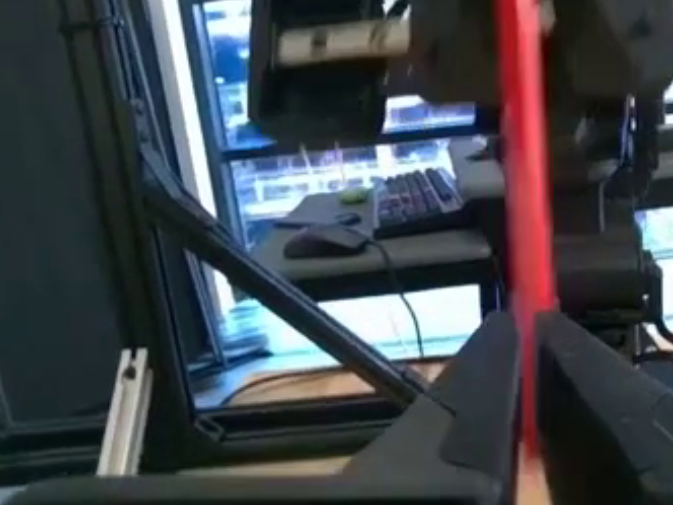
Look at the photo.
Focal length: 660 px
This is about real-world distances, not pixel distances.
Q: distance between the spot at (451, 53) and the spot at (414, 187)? 39.4 inches.
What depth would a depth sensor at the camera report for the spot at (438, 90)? 7.5 inches.
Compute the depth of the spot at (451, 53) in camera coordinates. 7.3 inches.
